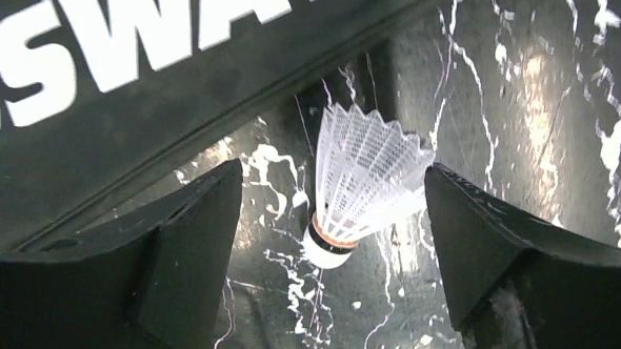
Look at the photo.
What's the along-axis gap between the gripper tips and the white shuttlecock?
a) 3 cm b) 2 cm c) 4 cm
b) 2 cm
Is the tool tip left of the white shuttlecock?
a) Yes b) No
a) Yes
